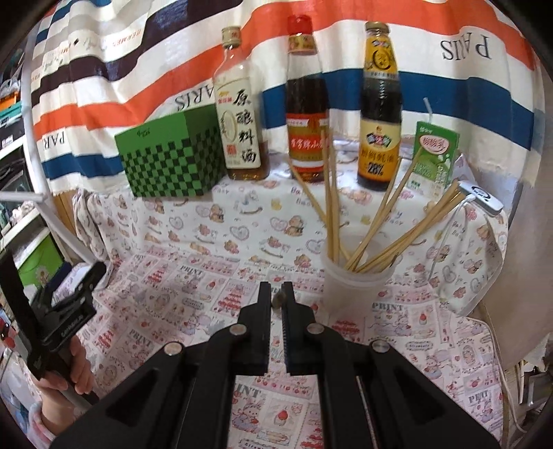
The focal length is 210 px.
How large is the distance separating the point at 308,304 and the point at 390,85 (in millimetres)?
321

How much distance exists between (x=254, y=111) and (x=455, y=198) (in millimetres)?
275

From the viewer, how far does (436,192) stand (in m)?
0.236

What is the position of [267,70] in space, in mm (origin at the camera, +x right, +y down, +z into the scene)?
(-11, -235, 239)

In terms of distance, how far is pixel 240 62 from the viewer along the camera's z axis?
22.1cm

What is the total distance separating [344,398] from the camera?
4.0 centimetres

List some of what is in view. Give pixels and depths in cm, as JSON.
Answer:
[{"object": "small green drink carton", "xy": [434, 155], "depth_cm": 21.8}, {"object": "pink printed cloth", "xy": [194, 294], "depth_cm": 32.7}, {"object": "translucent white plastic cup", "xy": [356, 276], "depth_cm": 21.1}, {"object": "green checkered box", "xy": [169, 155], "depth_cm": 26.7}]

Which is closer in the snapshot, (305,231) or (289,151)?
(289,151)

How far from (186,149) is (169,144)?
0.096 ft

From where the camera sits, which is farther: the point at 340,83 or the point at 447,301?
the point at 447,301

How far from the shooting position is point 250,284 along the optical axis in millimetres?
342

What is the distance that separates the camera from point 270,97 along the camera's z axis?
26.6cm

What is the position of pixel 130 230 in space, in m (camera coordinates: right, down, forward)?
(-0.362, -0.008, 0.439)

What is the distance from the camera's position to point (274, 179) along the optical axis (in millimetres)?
317

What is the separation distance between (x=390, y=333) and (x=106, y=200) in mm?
647

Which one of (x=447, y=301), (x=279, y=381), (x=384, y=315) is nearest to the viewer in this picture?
(x=279, y=381)

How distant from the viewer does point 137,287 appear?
0.337 m

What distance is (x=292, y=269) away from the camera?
0.364 metres
